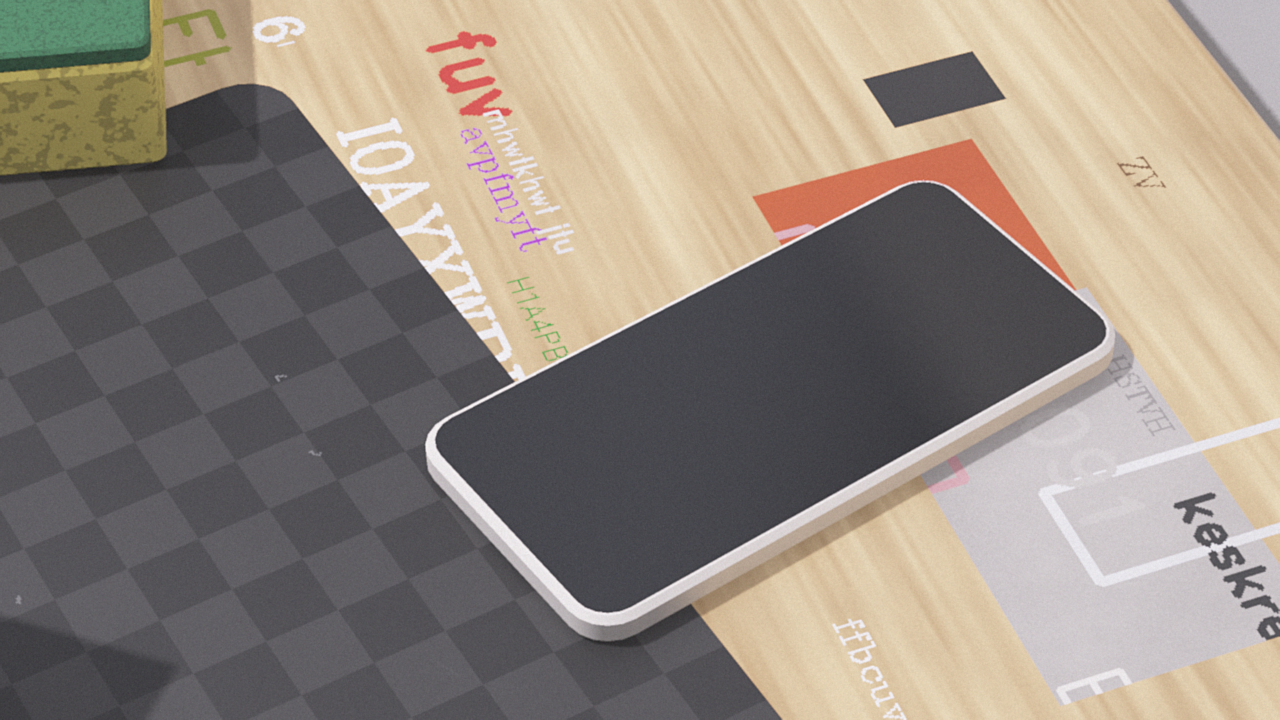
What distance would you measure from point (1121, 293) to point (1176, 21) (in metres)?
0.102

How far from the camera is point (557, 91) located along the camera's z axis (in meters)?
0.786

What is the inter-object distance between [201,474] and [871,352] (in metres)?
0.151

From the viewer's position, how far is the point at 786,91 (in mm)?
785

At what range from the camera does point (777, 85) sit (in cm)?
78.7

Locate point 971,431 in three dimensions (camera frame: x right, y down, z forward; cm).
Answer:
(7.3, 1.6, 69.3)

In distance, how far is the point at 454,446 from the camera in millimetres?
689

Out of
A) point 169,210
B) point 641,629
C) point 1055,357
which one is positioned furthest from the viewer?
point 169,210

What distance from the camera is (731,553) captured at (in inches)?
26.25

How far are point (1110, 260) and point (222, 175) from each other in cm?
21.4

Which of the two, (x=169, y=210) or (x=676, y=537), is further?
(x=169, y=210)

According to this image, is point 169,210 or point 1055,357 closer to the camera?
point 1055,357

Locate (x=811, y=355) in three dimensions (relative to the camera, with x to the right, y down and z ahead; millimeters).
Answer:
(38, -1, 708)

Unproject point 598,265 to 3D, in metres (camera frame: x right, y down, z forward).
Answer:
(-0.010, -0.022, 0.741)

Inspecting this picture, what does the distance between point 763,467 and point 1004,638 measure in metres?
0.065

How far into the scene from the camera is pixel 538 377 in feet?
2.308

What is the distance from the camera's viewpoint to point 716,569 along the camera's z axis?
2.181 feet

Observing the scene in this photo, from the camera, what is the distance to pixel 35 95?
0.747 meters

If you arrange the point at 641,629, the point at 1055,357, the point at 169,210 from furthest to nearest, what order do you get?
the point at 169,210 > the point at 1055,357 > the point at 641,629

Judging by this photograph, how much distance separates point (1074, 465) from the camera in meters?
0.695

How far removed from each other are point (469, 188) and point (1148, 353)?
0.548 feet

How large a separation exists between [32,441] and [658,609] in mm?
149
